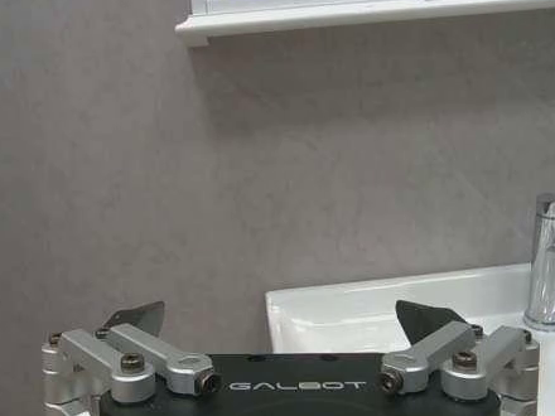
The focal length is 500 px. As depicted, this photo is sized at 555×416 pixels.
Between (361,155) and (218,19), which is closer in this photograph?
(218,19)

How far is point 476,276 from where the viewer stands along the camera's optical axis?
762 mm

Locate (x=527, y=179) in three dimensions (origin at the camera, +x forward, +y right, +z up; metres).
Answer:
(0.761, 0.376, 0.043)

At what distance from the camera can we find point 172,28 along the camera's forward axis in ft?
2.197

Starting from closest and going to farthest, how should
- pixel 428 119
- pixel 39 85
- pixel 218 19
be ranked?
pixel 218 19
pixel 39 85
pixel 428 119

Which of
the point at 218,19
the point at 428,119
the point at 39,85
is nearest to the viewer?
the point at 218,19

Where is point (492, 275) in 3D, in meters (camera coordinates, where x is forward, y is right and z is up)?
(0.764, 0.323, -0.101)

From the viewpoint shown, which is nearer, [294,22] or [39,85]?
[294,22]

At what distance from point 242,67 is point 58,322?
0.468 metres

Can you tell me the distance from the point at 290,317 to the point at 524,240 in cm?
38.0

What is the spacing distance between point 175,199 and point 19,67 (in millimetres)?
281

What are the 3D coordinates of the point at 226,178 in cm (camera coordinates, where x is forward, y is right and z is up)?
(71.9, -7.4, 4.3)

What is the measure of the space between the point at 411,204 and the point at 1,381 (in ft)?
2.247

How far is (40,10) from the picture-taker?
2.132 feet

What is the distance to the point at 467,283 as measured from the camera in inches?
29.95

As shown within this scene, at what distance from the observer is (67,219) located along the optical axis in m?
0.712

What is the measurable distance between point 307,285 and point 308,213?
11.2cm

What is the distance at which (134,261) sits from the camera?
28.87 inches

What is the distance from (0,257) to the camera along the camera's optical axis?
2.343ft

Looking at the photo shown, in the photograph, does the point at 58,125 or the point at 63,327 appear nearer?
the point at 58,125

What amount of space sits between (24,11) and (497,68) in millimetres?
665

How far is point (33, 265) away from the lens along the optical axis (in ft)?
2.365

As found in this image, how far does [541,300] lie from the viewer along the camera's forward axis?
0.717 meters
